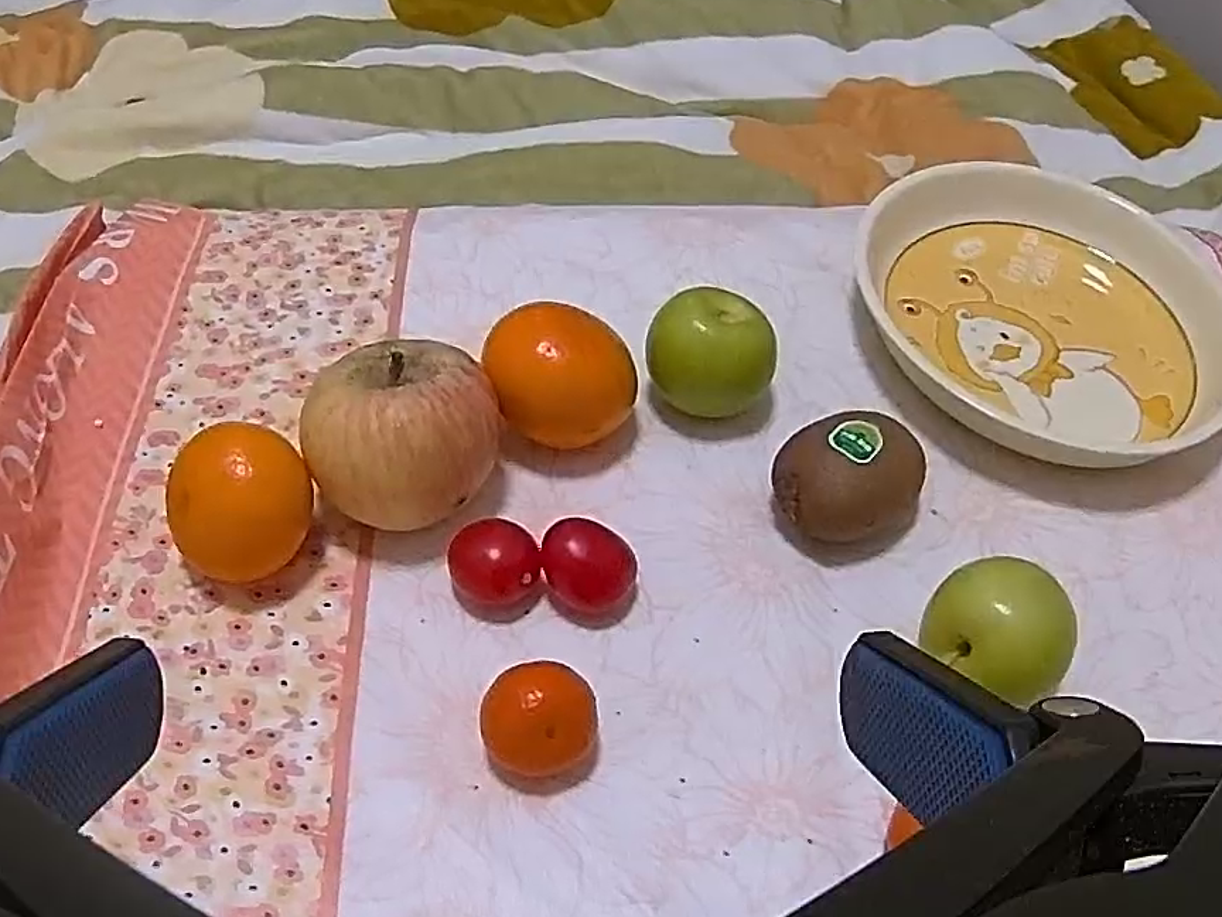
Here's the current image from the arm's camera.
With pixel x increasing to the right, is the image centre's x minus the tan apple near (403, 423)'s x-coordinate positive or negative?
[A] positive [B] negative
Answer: [A] positive
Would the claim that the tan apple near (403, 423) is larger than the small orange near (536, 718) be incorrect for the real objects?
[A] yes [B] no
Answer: [B] no
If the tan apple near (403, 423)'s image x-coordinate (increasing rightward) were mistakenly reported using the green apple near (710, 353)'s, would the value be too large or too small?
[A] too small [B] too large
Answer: [B] too large
